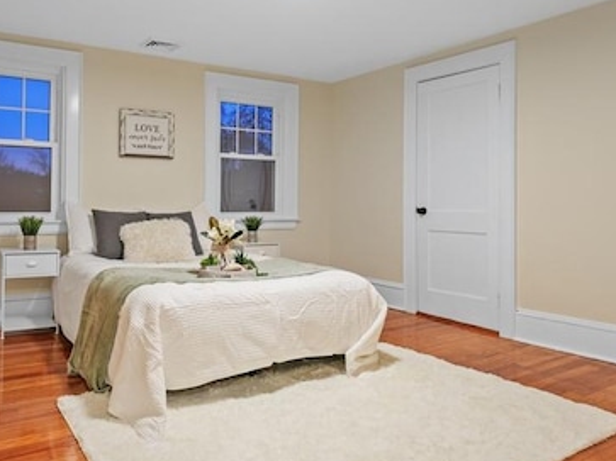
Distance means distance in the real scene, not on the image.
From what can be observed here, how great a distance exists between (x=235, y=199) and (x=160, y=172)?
93 centimetres

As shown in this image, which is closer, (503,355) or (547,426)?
(547,426)

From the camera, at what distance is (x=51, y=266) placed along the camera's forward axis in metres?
3.54

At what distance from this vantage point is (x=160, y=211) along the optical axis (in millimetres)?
4520

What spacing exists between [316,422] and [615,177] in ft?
8.46

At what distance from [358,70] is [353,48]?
0.76 metres

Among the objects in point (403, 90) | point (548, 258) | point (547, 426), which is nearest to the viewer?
point (547, 426)

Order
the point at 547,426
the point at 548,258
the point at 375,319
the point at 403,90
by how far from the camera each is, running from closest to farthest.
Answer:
the point at 547,426 < the point at 375,319 < the point at 548,258 < the point at 403,90

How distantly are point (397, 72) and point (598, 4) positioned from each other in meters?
1.72

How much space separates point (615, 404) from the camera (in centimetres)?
282

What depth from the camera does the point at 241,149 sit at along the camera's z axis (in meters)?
5.20

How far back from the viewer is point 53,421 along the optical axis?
2.21 meters

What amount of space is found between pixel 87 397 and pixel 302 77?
3.97 meters

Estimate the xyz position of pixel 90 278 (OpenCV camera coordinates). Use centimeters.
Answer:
(-130, 29, 294)

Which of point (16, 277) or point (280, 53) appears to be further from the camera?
point (280, 53)

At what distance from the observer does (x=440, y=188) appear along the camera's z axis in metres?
4.67

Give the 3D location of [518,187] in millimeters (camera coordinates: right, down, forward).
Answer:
(1545, -333, 4101)

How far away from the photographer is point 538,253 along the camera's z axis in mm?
3991

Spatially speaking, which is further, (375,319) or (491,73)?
(491,73)

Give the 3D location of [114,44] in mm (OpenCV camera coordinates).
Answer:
(-1628, -1562, 4075)

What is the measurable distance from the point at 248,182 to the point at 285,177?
41 centimetres

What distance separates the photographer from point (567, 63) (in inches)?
149

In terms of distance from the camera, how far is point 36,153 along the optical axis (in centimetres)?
399
